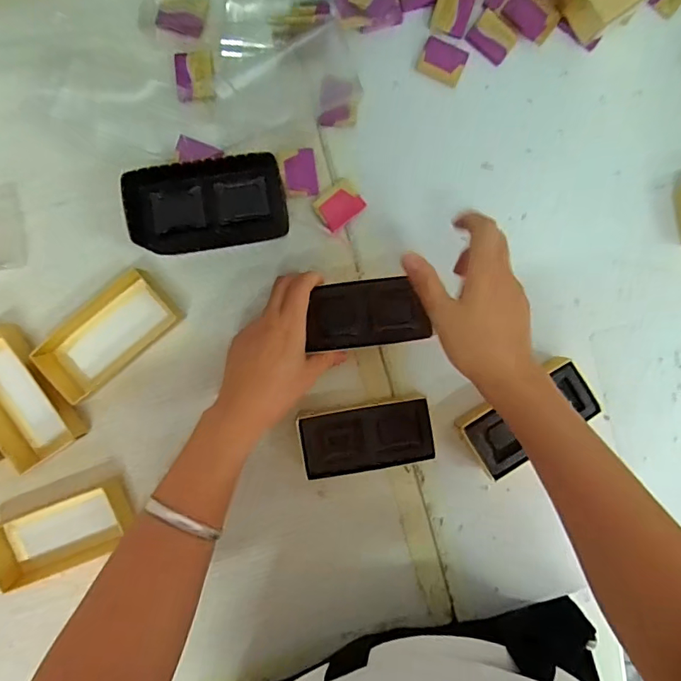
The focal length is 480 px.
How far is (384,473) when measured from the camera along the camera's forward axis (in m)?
0.45

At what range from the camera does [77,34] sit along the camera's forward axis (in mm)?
405

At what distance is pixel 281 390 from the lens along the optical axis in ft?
1.19

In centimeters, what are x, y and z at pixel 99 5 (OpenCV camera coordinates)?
(-20.1, -27.9, 40.1)

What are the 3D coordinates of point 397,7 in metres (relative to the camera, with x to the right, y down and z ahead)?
(0.050, -0.290, 0.419)

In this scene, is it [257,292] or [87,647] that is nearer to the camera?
[87,647]

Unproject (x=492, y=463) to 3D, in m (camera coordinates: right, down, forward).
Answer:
(0.133, 0.107, 0.420)

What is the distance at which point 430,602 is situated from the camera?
45.5 cm

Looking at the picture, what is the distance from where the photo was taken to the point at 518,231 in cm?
44.9

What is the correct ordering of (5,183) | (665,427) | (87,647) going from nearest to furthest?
(87,647) < (5,183) < (665,427)

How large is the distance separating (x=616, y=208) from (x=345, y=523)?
383mm

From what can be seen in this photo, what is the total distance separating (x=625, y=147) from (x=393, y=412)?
321 mm

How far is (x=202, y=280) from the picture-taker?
0.42 metres

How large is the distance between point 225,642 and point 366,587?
140mm

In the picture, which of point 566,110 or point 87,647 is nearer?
point 87,647

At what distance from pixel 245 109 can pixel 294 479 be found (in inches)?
13.14

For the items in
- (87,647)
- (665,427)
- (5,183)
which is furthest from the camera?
(665,427)

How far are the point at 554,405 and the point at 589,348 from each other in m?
0.17

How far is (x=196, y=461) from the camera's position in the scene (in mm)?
328

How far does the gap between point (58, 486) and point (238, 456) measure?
219 millimetres

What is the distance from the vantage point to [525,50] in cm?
42.9

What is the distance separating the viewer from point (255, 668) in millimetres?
453

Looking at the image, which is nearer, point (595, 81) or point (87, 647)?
point (87, 647)
